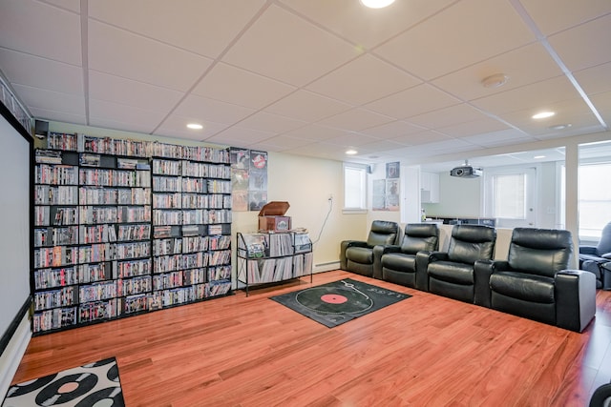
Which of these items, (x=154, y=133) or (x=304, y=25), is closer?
(x=304, y=25)

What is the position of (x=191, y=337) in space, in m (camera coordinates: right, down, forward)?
(-1.13, 1.34, 2.88)

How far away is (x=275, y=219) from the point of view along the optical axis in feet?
14.7

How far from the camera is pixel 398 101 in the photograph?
8.38 ft

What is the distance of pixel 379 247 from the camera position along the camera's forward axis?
5086 mm

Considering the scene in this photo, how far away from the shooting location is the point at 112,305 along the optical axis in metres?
3.36

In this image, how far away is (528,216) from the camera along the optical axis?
6367 mm

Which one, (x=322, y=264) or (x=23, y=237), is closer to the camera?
(x=23, y=237)

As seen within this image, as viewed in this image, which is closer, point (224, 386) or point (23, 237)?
point (224, 386)

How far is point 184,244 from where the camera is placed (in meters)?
3.88

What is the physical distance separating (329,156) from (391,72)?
3.39 meters

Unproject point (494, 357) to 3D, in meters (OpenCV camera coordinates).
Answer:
(1.61, 1.32, 2.47)

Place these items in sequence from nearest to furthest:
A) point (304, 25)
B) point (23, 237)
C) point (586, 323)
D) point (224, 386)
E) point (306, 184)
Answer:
point (304, 25) < point (224, 386) < point (23, 237) < point (586, 323) < point (306, 184)

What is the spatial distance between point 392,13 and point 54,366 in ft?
11.4

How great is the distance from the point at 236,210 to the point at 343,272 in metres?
2.46

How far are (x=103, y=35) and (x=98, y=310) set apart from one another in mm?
3002

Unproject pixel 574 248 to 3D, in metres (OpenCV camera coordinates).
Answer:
(3.43, 0.57, 3.70)

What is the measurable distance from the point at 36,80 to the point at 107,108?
0.61 m

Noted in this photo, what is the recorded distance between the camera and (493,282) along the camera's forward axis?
357 centimetres

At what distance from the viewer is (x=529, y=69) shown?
1.94 metres

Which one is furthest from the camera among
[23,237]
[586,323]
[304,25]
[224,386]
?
[586,323]

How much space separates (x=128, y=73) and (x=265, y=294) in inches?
127

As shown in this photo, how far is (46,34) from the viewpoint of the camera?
1.56 meters
